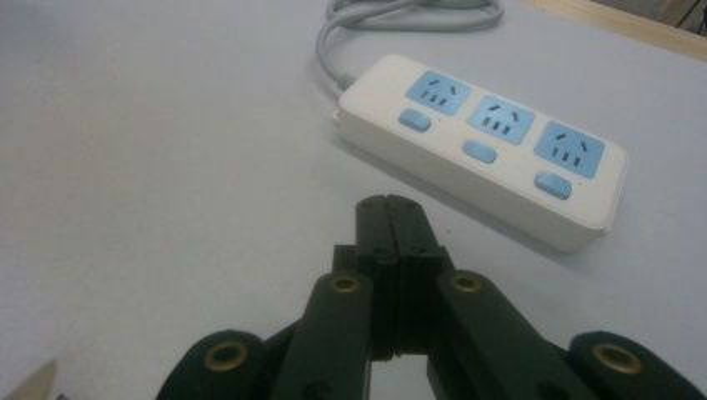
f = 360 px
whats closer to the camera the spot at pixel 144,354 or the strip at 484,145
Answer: The spot at pixel 144,354
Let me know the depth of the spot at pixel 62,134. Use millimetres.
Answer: Approx. 239mm
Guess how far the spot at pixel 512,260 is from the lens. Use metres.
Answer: Approx. 0.199m
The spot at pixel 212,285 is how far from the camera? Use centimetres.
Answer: Approx. 18.6cm
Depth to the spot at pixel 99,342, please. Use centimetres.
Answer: Approx. 16.8cm
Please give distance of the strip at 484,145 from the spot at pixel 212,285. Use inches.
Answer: Approx. 6.5in
